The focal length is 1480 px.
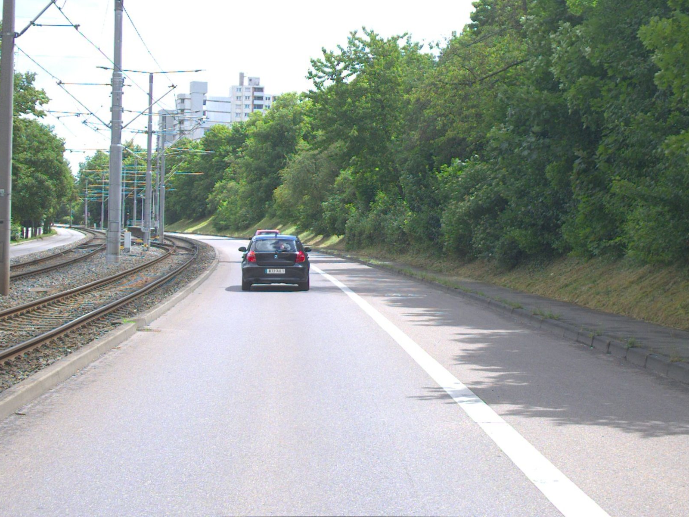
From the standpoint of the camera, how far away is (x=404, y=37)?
232 feet

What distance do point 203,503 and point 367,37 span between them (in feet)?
204

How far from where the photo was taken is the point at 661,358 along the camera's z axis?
17.0 metres

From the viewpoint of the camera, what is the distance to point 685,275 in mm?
25146

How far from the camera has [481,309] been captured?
30.3 metres

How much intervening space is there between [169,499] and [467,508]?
1.70 metres

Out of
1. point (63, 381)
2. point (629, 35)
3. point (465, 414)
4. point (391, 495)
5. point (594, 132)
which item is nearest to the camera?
point (391, 495)

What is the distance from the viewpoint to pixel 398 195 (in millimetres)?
73048

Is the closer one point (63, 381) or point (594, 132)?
point (63, 381)

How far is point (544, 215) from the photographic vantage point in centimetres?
3699

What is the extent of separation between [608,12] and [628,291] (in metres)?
5.31

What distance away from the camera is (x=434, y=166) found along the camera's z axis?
55.5 meters

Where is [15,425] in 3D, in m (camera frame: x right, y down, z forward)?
(-2.54, 1.28, 11.40)

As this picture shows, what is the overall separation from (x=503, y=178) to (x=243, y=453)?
109 feet

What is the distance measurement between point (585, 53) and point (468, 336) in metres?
11.4

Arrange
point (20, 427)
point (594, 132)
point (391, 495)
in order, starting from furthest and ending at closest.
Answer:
point (594, 132) → point (20, 427) → point (391, 495)

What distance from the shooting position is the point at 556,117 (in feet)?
109

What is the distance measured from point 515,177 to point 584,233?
598 centimetres

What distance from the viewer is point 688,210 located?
24.3 metres

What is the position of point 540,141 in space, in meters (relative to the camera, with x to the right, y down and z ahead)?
(4.43, -2.62, 33.39)

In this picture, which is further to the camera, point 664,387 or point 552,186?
point 552,186

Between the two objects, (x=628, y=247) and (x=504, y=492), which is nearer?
(x=504, y=492)

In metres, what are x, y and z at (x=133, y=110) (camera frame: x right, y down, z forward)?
(-8.42, -5.87, 58.90)
